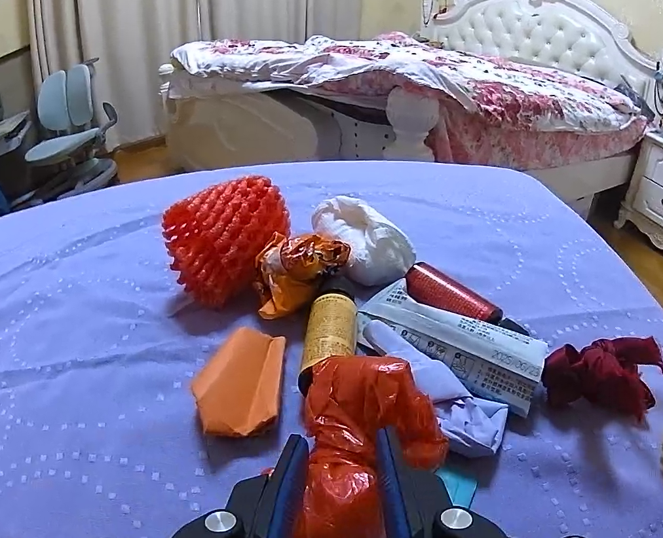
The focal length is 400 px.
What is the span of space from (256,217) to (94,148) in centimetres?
247.7

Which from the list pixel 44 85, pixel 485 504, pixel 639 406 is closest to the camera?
pixel 485 504

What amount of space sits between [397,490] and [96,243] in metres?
0.306

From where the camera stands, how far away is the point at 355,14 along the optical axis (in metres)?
2.910

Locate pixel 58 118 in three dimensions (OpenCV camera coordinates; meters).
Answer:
(-1.559, -0.968, 1.836)

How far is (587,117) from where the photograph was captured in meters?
1.035

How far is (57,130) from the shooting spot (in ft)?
6.204

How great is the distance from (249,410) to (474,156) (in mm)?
795

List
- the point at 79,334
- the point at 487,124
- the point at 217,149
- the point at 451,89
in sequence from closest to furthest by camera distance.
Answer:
the point at 79,334
the point at 451,89
the point at 487,124
the point at 217,149

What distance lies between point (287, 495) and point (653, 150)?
212.4 centimetres

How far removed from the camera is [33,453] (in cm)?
13.4

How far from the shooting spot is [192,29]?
2.303 m

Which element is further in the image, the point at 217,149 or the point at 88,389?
the point at 217,149

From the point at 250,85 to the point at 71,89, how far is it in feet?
5.099

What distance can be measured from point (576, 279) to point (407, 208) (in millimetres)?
142

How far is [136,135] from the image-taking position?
2.492 metres

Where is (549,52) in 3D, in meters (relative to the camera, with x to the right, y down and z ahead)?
(1.300, -1.411, 1.957)

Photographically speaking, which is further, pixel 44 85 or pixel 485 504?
pixel 44 85

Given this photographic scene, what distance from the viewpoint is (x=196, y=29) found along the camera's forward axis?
7.611 feet

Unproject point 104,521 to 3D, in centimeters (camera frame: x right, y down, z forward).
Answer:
(-8.9, 9.2, 11.3)

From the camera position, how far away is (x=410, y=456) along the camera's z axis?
0.113 m

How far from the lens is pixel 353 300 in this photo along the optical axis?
20.4cm
